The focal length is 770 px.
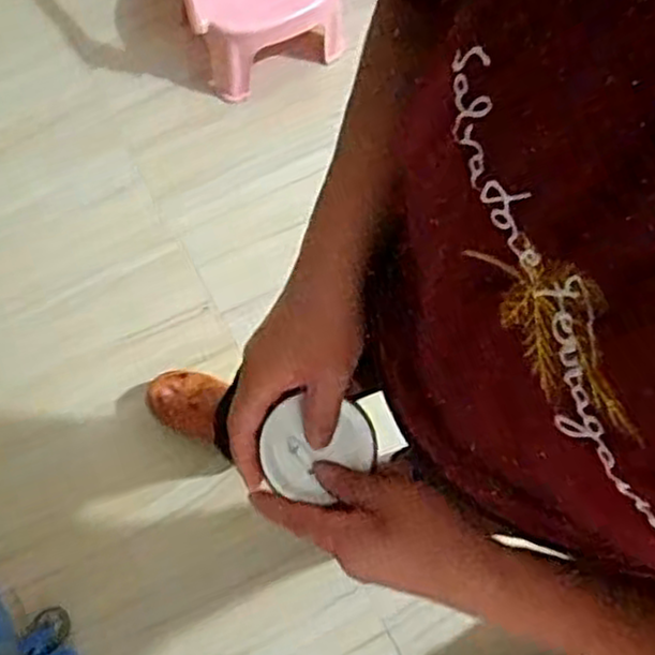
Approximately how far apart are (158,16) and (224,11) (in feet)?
0.689

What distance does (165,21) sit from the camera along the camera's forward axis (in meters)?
1.557

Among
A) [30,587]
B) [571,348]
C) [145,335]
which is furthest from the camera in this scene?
[145,335]

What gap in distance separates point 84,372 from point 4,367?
0.143 metres

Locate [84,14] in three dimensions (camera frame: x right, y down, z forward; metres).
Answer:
(-0.530, -0.684, 1.611)

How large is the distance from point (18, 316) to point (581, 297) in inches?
49.98

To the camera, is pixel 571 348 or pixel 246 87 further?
pixel 246 87

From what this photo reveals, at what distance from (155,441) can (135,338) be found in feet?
0.629

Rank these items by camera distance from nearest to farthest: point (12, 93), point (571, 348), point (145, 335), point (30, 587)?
point (571, 348)
point (30, 587)
point (145, 335)
point (12, 93)

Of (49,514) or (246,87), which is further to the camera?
(246,87)

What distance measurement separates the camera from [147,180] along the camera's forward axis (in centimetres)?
146.5

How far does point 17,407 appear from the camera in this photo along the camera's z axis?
133.1cm

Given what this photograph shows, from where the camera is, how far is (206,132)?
151.6 cm

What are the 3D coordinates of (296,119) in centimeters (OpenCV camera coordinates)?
(-6.5, -42.2, 155.4)

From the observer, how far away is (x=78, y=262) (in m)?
1.416

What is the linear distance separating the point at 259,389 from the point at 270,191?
110.1cm

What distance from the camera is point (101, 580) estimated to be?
124.9 cm

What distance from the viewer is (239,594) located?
50.72 inches

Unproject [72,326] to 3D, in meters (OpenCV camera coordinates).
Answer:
(-0.470, -0.002, 1.373)

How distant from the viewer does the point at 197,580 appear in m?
1.280

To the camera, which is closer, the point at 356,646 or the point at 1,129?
the point at 356,646

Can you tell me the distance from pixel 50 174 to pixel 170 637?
0.906m

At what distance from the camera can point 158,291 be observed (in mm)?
1414
